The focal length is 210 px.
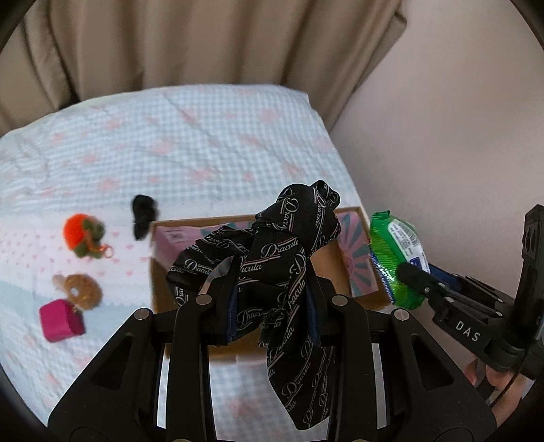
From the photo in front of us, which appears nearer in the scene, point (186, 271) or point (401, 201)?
point (186, 271)

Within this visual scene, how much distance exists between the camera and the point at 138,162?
0.35 m

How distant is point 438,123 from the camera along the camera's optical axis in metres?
0.36

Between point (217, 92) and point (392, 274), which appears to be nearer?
point (392, 274)

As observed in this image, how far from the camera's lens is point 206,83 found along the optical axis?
521 mm

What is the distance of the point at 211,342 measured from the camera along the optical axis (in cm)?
6.4

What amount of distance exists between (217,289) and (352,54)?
0.76m

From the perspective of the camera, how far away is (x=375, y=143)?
0.59m

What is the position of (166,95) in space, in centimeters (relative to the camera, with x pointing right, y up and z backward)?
(-26.5, 29.3, -42.3)

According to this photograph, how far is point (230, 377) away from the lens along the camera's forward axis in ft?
0.75

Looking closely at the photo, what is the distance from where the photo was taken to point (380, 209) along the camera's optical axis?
594 mm

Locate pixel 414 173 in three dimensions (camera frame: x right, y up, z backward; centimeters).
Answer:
(39.2, 10.2, -46.6)

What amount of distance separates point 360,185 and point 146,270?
66.7 cm

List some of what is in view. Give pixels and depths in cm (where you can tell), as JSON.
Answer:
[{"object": "bed", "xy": [211, 143], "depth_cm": 40.5}, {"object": "magenta block", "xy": [61, 320]}, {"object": "orange-and-green knitted charm", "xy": [85, 235]}, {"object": "plain wall", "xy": [442, 136], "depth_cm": 36.1}, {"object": "brown round charm", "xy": [82, 289]}]

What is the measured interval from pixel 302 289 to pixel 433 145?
540mm

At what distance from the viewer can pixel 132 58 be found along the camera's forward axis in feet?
1.27

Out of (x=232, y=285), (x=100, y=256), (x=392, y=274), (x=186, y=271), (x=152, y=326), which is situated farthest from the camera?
(x=100, y=256)

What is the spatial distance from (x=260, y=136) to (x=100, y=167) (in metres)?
0.37
